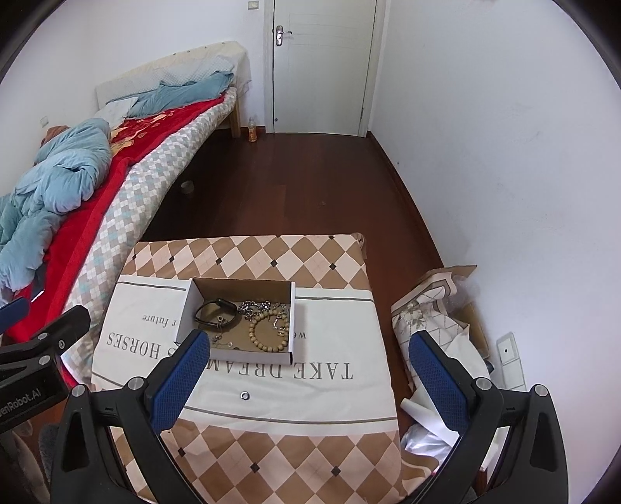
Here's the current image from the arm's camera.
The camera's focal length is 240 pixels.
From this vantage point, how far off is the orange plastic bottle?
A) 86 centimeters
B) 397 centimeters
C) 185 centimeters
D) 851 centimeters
C

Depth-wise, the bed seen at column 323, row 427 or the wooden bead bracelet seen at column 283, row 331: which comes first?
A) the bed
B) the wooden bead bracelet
A

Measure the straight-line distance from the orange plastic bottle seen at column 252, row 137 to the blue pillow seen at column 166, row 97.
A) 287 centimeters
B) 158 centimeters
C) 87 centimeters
C

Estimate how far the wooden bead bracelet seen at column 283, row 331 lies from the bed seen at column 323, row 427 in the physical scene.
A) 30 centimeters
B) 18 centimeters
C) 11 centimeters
B

